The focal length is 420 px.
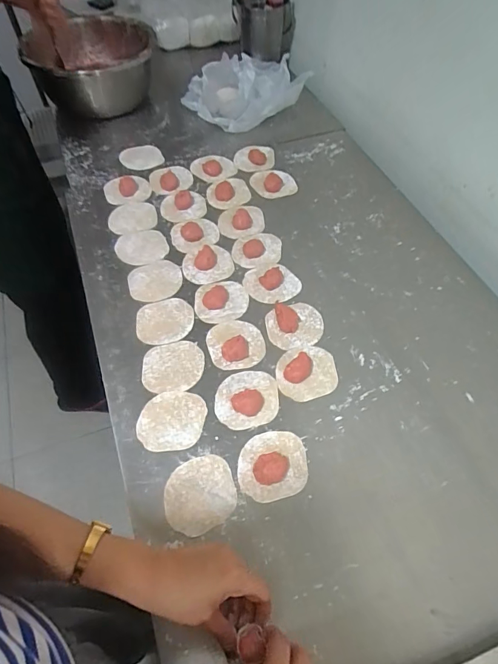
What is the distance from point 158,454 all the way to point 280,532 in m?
0.17

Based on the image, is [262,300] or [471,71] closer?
[262,300]

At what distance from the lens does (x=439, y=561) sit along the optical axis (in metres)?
0.46

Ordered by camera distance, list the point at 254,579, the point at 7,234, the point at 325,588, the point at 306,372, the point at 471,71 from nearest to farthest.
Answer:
the point at 254,579 → the point at 325,588 → the point at 306,372 → the point at 471,71 → the point at 7,234

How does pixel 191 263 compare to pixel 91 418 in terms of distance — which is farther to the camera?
pixel 91 418

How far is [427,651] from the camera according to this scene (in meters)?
0.41

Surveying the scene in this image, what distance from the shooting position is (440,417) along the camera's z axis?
1.799 feet

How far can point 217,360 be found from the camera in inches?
23.34

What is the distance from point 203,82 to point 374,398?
2.543 feet

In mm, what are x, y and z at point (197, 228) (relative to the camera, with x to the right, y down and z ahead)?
(-92, -186, 750)

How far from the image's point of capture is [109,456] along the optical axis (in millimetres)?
1314

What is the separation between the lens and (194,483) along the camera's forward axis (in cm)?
49.8

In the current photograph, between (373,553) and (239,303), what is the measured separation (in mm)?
380

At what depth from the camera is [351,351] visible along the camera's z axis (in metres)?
0.60

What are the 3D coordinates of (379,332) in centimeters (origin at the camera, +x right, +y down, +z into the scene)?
(19.5, 0.1, 62.1)

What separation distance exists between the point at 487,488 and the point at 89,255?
680mm

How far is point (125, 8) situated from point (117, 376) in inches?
54.14

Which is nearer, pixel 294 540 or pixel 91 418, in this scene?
pixel 294 540

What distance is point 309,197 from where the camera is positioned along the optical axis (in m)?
0.79

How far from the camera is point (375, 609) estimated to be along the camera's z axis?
16.90 inches

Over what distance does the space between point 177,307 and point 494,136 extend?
58.8 cm

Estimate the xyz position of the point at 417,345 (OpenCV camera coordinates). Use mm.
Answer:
(246, 20, 611)

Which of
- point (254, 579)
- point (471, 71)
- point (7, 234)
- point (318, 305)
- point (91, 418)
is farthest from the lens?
point (91, 418)
